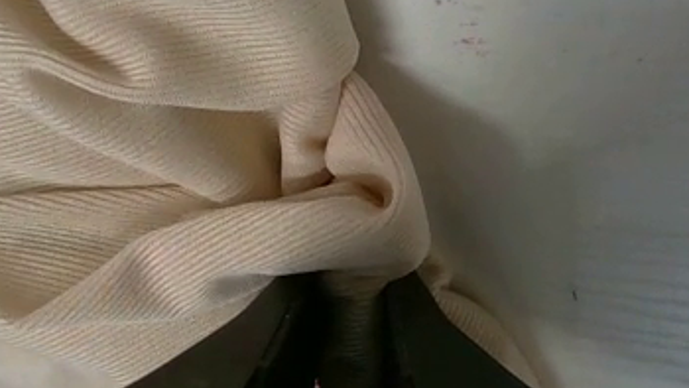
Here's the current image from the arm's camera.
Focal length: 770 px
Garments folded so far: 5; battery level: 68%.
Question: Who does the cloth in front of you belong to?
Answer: I can't tell from the image who owns the cloth.

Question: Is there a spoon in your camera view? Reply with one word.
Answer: No

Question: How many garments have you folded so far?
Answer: I have folded 5 garments so far.

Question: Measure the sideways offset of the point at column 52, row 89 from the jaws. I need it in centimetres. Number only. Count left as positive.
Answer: 5.2

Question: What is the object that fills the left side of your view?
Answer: It's a crumpled piece of ribbed, beige fabric.

